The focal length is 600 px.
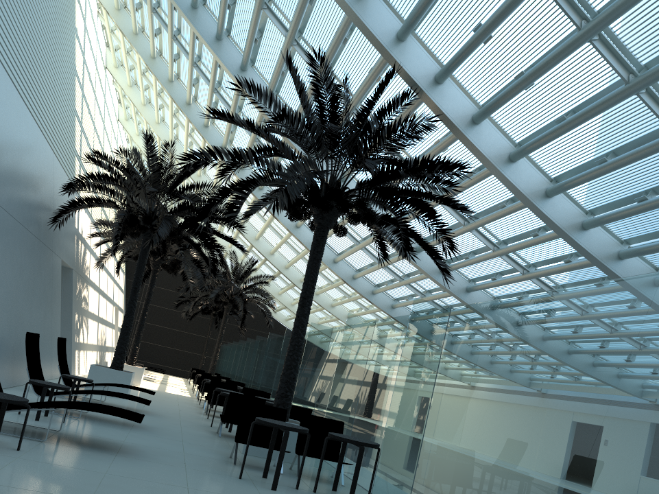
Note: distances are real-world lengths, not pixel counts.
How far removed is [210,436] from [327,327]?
11.6 feet

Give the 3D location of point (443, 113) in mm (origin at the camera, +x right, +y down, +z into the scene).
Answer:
(1805, -2070, 10037)

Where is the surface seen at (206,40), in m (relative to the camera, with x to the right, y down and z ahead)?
(-3.18, -5.23, 16.65)

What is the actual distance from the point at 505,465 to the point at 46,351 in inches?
495

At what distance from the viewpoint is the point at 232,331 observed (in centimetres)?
3989

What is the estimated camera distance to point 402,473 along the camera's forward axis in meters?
6.91

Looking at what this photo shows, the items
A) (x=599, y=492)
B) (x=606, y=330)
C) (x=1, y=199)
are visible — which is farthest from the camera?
(x=1, y=199)

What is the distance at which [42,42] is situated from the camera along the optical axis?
14944 mm

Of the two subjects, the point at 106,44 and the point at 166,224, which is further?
the point at 106,44

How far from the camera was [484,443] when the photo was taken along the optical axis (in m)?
5.71

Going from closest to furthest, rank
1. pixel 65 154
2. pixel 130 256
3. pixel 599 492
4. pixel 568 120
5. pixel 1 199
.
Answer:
pixel 599 492 → pixel 568 120 → pixel 1 199 → pixel 65 154 → pixel 130 256

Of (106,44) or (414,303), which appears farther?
(106,44)

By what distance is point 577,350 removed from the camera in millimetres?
4853

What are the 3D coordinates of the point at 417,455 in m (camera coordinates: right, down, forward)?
(1.09, 2.52, 6.99)

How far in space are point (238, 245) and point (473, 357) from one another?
10499 millimetres

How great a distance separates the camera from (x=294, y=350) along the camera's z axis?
10172mm

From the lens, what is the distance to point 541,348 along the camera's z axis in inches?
210

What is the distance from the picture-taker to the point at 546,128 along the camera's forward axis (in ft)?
35.1

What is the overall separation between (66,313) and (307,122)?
12224mm

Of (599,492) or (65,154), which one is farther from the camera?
(65,154)

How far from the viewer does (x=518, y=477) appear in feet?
16.5

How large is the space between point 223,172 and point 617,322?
27.9 ft

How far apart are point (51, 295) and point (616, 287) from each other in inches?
553
